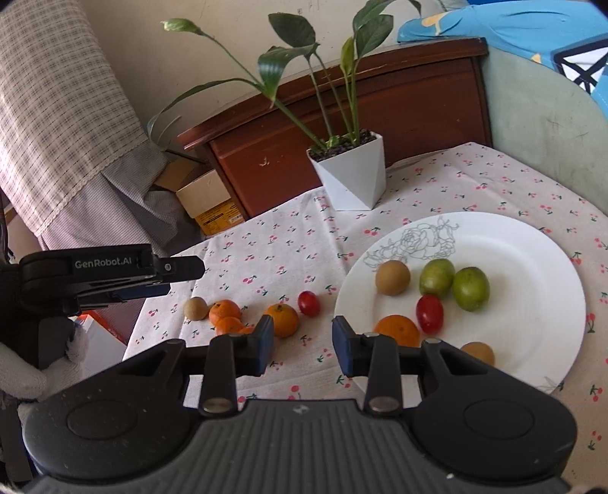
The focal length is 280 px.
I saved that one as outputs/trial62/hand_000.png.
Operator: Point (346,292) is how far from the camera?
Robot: 9.3 in
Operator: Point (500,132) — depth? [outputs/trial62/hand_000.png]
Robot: 13.9 in
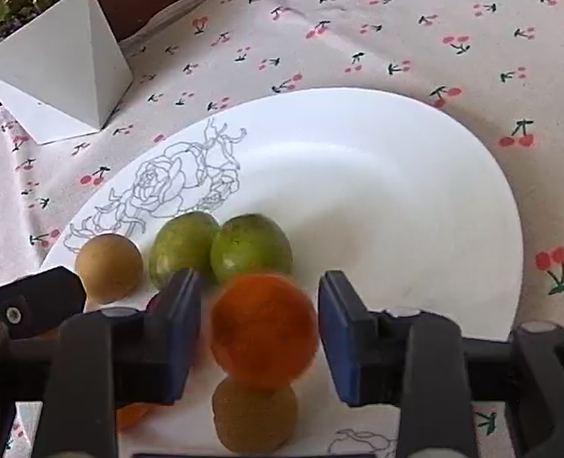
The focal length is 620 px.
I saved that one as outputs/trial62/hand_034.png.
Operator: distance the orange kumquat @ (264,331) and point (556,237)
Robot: 4.7 in
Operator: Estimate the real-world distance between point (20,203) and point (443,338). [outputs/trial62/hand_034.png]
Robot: 12.1 in
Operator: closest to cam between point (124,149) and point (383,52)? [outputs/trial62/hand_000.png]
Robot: Point (383,52)
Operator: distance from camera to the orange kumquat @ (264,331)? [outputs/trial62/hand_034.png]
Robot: 5.4 in
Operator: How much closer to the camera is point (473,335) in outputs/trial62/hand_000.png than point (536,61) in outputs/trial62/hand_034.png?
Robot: 3.7 in
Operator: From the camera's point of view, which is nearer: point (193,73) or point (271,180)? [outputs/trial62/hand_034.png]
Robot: Point (271,180)
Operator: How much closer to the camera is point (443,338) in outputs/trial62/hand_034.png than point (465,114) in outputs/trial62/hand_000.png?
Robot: 10.5 in
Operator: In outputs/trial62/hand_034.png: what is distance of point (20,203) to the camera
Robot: 13.5 in
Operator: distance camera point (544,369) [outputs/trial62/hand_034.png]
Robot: 3.1 in
